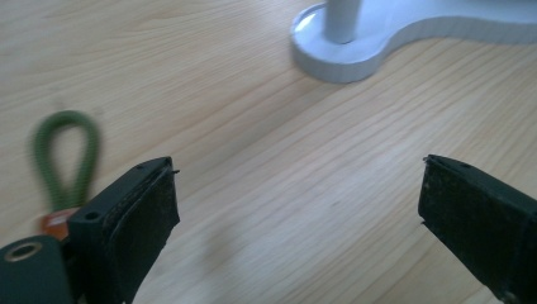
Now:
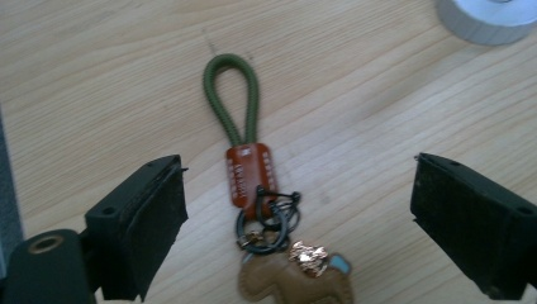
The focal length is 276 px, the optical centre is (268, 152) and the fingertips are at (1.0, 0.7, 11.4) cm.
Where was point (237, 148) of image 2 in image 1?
[52, 216]
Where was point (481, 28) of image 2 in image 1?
[325, 67]
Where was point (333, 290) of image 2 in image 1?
out of view
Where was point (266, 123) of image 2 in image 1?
[102, 183]
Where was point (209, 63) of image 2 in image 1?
[45, 121]
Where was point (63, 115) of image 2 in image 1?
out of view
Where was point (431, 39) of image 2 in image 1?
[286, 81]
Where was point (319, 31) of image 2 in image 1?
[176, 81]
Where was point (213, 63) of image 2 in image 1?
[50, 121]
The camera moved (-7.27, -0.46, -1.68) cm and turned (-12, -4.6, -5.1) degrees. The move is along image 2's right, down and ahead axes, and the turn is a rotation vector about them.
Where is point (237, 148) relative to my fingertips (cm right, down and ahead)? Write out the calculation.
Same point in image 1: (52, 216)
Lens distortion: small
With the camera's turn undone = (52, 216) rotated by (12, 4.6, 5.1) degrees = (87, 138)
Shift in x = 87 - 237 = -150 px
Pixels from centre = 87 - 268 = -181 px
Depth = (focal length · move right - pixels from centre · move ahead) / shift = (276 · (-7.27) - (-181) · (-1.68)) / (-150) = (-2006.52 - 304.08) / (-150) = -2310.6 / (-150) = 15.4 cm
Right of the camera = (x - centre x) · depth / focal length = (237 - 268) · 15.4 / 276 = -1.7 cm
Down from the camera = (y - centre y) · depth / focal length = (148 - 152) · 15.4 / 276 = -0.2 cm
Offset = (right, down, depth) - fingertips = (-1.7, -0.2, 15.4) - (1.0, 0.7, 11.4) = (-2.7, -0.9, 4.0) cm
Would the fingertips close on that exact spot? no
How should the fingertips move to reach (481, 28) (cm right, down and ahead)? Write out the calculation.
Same point in image 1: (325, 67)
Lens distortion: small
With the camera's turn undone = (325, 67) rotated by (12, 4.6, 5.1) degrees = (366, 3)
Shift in x = 366 - 481 = -115 px
Pixels from centre = 366 - 268 = 98 px
Depth = (focal length · move right - pixels from centre · move ahead) / shift = (276 · (-7.27) - 98 · (-1.68)) / (-115) = (-2006.52 - (-164.64)) / (-115) = -1841.88 / (-115) = 16.0 cm
Right of the camera ≈ 12.5 cm
Down from the camera ≈ -7.3 cm
Offset = (right, down, depth) - fingertips = (12.5, -7.3, 16.0) - (1.0, 0.7, 11.4) = (11.5, -8.0, 4.6) cm
Would the fingertips close on that exact spot? no
